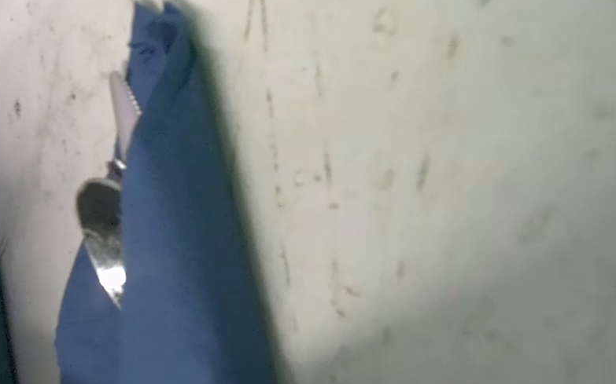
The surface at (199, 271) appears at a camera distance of 10 cm.
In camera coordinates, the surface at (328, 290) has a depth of 9 cm.
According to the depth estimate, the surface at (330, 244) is 9 cm from the camera.
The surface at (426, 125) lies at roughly 8 cm from the camera.
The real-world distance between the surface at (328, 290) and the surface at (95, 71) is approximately 9 cm.
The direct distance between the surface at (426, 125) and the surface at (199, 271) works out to 5 cm.
